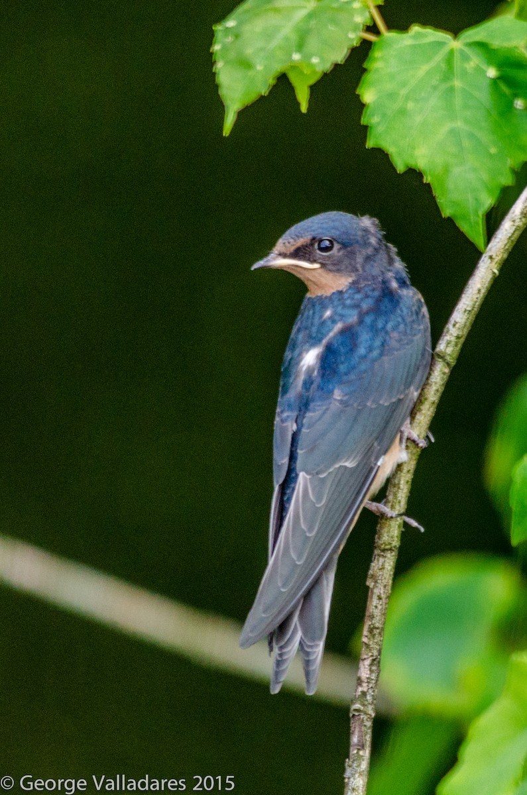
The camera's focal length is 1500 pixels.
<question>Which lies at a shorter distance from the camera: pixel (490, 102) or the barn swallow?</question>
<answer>pixel (490, 102)</answer>
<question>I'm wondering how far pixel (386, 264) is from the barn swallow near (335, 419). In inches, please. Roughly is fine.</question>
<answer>approximately 2 inches</answer>
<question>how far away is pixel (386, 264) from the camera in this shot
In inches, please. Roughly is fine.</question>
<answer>approximately 17 inches</answer>
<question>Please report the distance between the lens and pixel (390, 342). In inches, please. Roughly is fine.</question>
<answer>approximately 16 inches</answer>
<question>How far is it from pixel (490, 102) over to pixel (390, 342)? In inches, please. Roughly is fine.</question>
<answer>approximately 4 inches</answer>
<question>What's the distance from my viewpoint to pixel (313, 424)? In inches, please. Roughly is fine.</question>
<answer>approximately 16 inches</answer>
